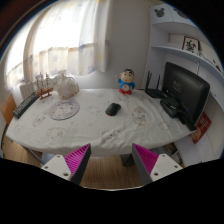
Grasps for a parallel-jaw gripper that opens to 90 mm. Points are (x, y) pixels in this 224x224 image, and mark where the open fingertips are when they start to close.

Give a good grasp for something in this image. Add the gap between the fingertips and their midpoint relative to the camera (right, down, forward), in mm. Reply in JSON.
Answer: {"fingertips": [[106, 107], [119, 111]], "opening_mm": 89, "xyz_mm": [7, -15, 553]}

